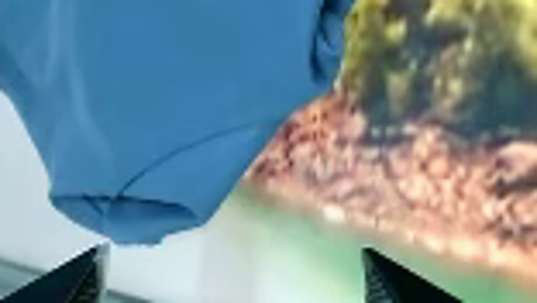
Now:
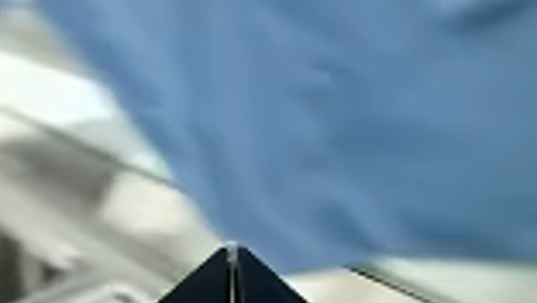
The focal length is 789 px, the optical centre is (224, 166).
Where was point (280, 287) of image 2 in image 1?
on the gripper
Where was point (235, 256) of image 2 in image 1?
on the gripper
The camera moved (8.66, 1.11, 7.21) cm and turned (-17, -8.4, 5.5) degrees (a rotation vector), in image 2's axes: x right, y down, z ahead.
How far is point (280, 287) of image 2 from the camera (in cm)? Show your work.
In image 1: it moves with the camera, so can't triangulate
Depth ~ 17.1 cm
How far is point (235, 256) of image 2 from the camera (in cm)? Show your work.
In image 1: it moves with the camera, so can't triangulate
Depth ~ 19.1 cm
